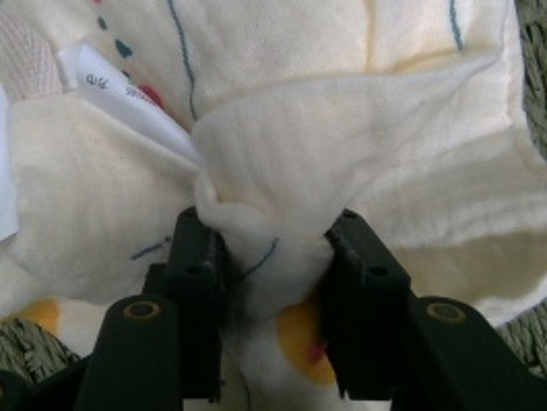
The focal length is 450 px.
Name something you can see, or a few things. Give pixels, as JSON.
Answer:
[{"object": "cloth", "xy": [391, 120]}]

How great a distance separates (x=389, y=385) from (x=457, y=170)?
0.160 ft

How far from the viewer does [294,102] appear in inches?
4.09

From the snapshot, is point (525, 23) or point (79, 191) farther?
point (525, 23)

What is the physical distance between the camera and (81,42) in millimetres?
91

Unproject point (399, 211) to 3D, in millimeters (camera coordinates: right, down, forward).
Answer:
(27, 1, 101)

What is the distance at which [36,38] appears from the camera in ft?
0.290

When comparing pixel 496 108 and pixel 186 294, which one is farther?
pixel 496 108

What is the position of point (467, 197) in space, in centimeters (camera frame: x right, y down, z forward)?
(4.1, -0.2, 10.1)

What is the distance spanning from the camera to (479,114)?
101mm

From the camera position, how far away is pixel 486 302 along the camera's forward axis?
0.097 metres

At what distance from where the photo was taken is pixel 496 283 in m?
0.099

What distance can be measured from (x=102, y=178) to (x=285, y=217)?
40mm

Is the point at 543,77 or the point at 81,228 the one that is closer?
the point at 81,228

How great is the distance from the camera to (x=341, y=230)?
9.0 centimetres

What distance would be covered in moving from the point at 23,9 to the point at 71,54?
0.013 metres

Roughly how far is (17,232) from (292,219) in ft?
0.196

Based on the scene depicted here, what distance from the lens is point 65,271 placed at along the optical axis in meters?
0.093
